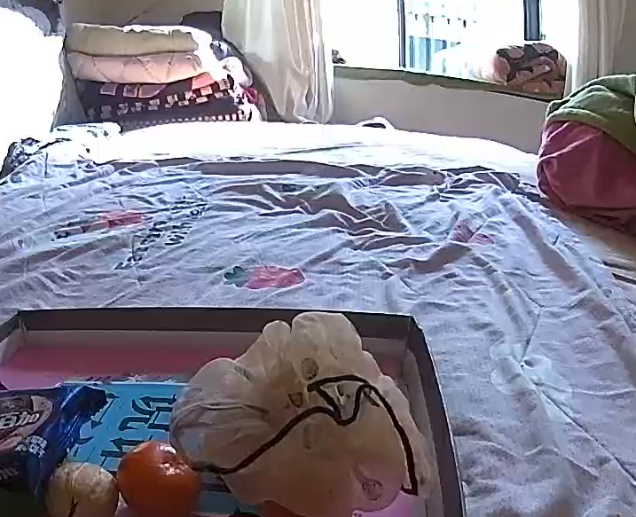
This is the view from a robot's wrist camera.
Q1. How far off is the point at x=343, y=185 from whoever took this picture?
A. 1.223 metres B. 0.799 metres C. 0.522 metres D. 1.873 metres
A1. B

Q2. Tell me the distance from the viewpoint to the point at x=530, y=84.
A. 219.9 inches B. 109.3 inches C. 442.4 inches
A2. B

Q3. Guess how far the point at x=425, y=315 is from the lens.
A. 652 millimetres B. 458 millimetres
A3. B

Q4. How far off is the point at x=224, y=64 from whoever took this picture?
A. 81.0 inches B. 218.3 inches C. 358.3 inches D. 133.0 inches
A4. A

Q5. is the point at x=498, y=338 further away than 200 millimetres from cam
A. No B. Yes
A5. B

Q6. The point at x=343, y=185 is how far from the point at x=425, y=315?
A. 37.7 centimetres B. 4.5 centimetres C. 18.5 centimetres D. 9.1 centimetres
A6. A

